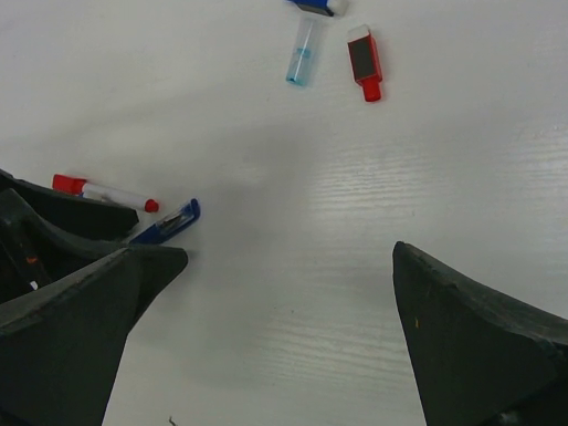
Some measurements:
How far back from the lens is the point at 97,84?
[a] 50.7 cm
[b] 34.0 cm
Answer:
b
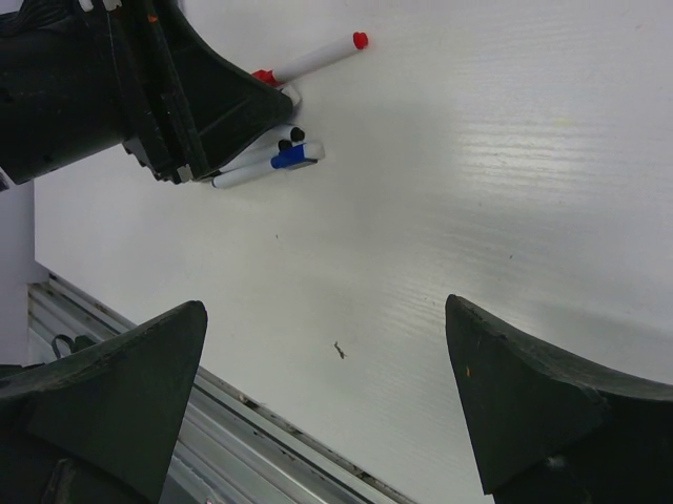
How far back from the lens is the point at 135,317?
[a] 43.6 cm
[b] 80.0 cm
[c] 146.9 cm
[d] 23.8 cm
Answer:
a
